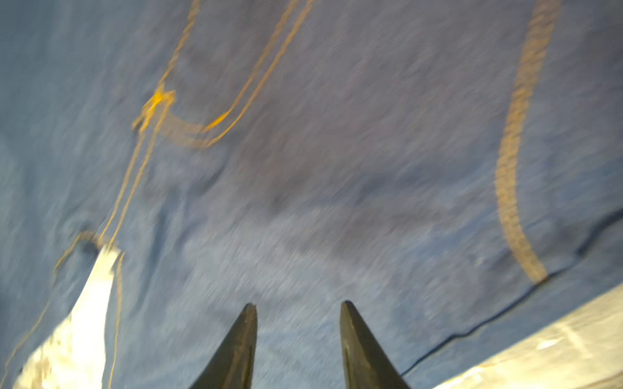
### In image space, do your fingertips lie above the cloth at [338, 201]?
no

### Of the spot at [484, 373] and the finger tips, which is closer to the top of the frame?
the finger tips

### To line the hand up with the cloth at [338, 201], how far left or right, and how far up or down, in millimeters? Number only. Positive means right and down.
(25, -28)

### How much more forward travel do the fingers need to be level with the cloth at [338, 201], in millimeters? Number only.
44

